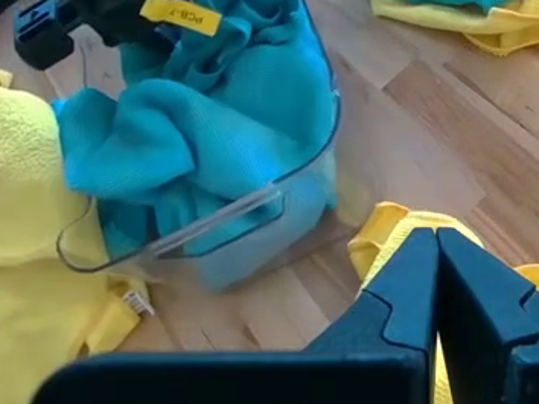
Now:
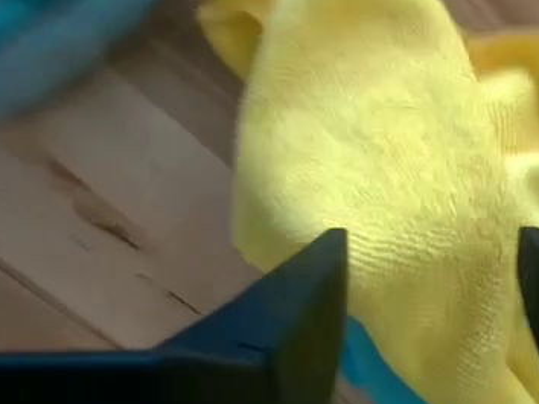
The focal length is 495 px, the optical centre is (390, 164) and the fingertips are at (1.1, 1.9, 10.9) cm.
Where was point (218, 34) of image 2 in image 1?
[352, 252]
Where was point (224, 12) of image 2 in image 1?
[359, 241]
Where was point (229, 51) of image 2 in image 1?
[356, 263]
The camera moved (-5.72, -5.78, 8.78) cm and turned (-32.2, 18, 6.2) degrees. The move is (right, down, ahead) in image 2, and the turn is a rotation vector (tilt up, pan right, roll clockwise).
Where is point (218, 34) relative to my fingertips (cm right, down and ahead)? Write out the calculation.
Same point in image 1: (352, 252)
Lens distortion: small
Corrected for the turn = (352, 252) rotated by (32.2, -18, -6.2) degrees = (169, -30)
Shift in y = -30 - 34 = -64 px
Pixels from centre = -30 - 164 = -194 px
Depth = (focal length * move down - pixels from centre * move ahead) / shift = (495 * (-5.78) - (-194) * 8.78) / (-64) = (-2861.1 - (-1703.32)) / (-64) = -1157.78 / (-64) = 18.1 cm
Right of the camera = (x - centre x) * depth / focal length = (218 - 390) * 18.1 / 495 = -6.3 cm
Down from the camera = (y - centre y) * depth / focal length = (34 - 164) * 18.1 / 495 = -4.8 cm
From the fingertips = (right, down, depth) - fingertips = (-6.3, -4.8, 18.1) - (1.1, 1.9, 10.9) = (-7.4, -6.7, 7.2) cm
If I closed now, would that point be between the fingertips? no
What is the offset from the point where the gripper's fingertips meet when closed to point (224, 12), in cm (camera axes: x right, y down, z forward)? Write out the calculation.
Same point in image 1: (359, 241)
Lens distortion: small
Corrected for the turn = (359, 241) rotated by (32.2, -18, -6.2) degrees = (174, -44)
Shift in y = -44 - 12 = -56 px
Pixels from centre = -44 - 164 = -208 px
Depth = (focal length * move down - pixels from centre * move ahead) / shift = (495 * (-5.78) - (-208) * 8.78) / (-56) = (-2861.1 - (-1826.24)) / (-56) = -1034.86 / (-56) = 18.5 cm
Right of the camera = (x - centre x) * depth / focal length = (224 - 390) * 18.5 / 495 = -6.2 cm
Down from the camera = (y - centre y) * depth / focal length = (12 - 164) * 18.5 / 495 = -5.7 cm
From the fingertips = (right, down, depth) - fingertips = (-6.2, -5.7, 18.5) - (1.1, 1.9, 10.9) = (-7.3, -7.6, 7.6) cm
If I closed now, would that point be between the fingertips? no
